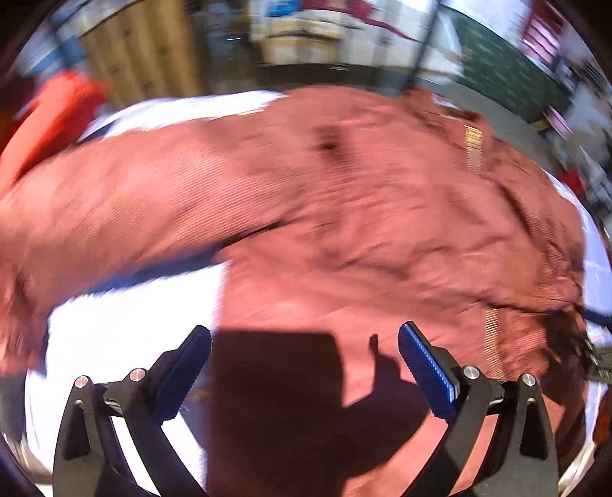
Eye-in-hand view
Operator: Estimate the camera's range to pixel 361,339. Report lengths in millimeters. A rough figure will do.
Robot: approx. 154 millimetres
Operator: camera to pixel 365,133 distance pls
Report lengths in millimeters. A rough figure will do.
Robot: approx. 200 millimetres
Operator: At what distance from the camera does pixel 339,434 appear (millimeters)? A rough figure will do.
Robot: approx. 120 millimetres
Operator: What's the z-distance of pixel 391,305 from the camera (millimeters)? A rough figure will do.
Robot: approx. 170 millimetres
Operator: depth of pixel 191,283
Report lengths in millimeters. A rough figure will do.
Robot: approx. 194 millimetres
Operator: What's the distance from my viewpoint to pixel 494,328 (millimeters)? A rough figure will do.
Robot: approx. 171 millimetres
